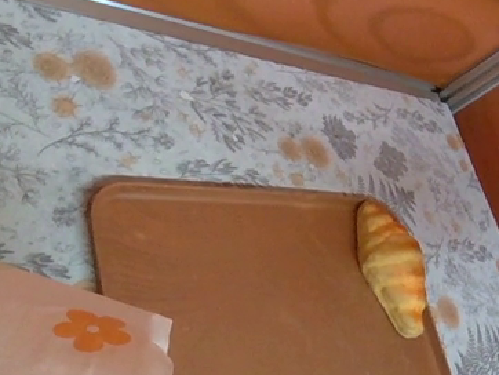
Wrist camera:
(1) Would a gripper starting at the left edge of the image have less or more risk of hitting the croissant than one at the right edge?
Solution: less
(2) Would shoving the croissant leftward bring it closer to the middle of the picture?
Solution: yes
